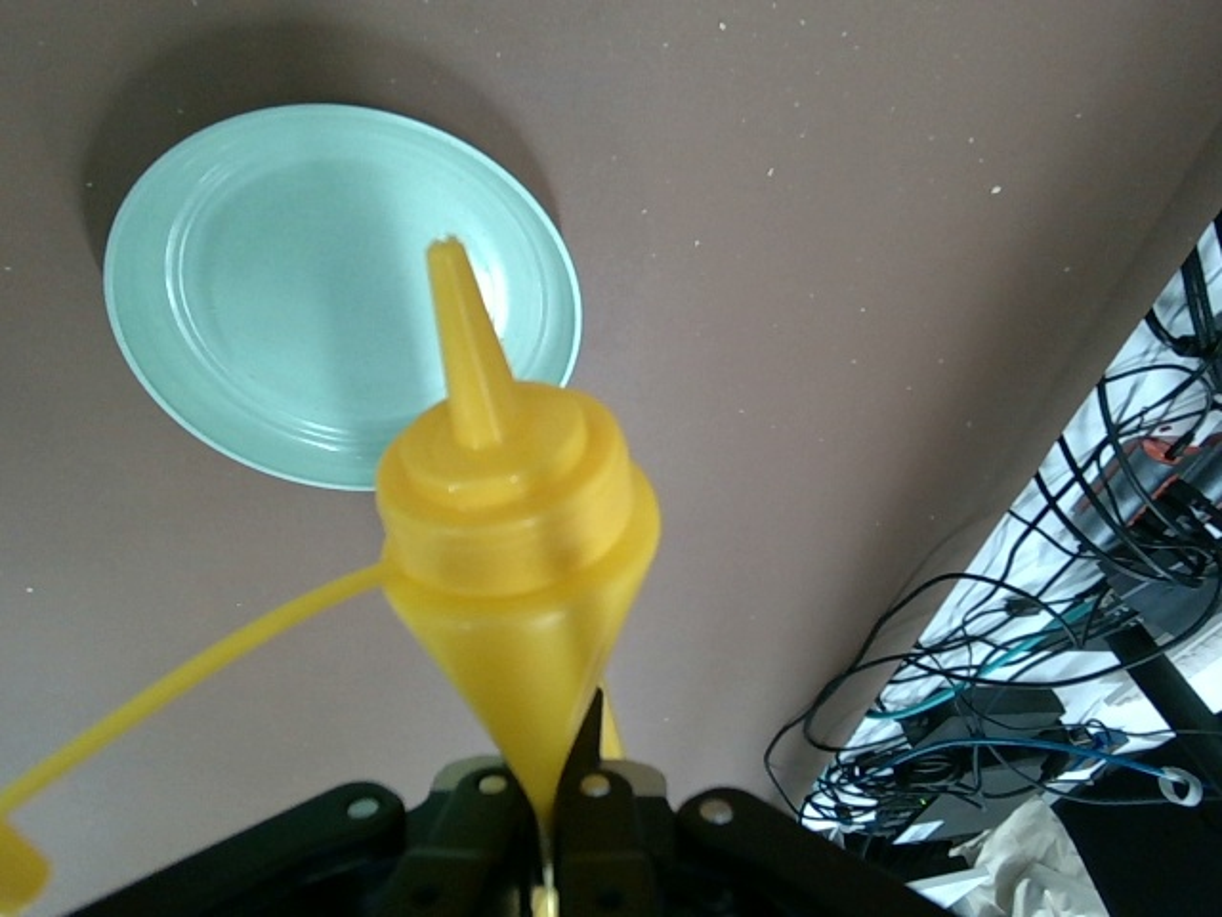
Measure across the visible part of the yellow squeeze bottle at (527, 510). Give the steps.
Physical size ≈ 3.9 cm
Edges: (391, 605), (624, 444)
Size in pixels = √((624 − 391)² + (605 − 444)²) = 283 px
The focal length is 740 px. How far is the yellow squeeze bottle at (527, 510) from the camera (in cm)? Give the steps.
Distance from the camera = focal length × physical size / size in pixels = 740 × 3.9 / 283 = 10.2 cm
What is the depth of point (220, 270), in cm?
31.8
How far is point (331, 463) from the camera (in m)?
0.392
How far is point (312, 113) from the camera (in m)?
0.263
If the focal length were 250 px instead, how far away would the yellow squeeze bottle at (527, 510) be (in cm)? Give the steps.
Distance from the camera = focal length × physical size / size in pixels = 250 × 3.9 / 283 = 3.4 cm
